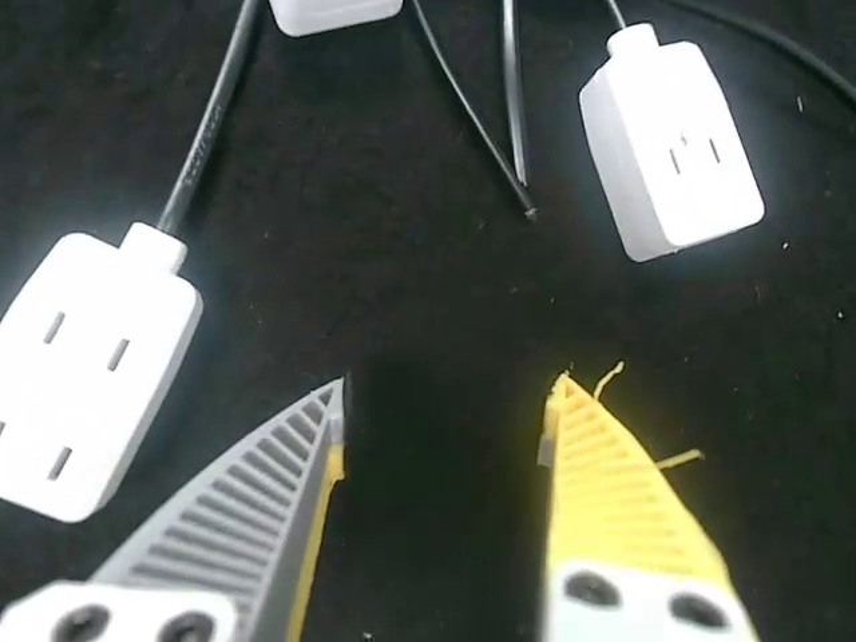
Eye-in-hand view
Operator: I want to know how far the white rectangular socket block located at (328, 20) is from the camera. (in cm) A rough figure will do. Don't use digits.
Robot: Thirteen centimetres.
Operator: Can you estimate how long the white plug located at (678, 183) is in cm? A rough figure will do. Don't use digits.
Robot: Five centimetres.
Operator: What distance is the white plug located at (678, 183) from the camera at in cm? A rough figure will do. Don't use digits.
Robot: Fourteen centimetres.
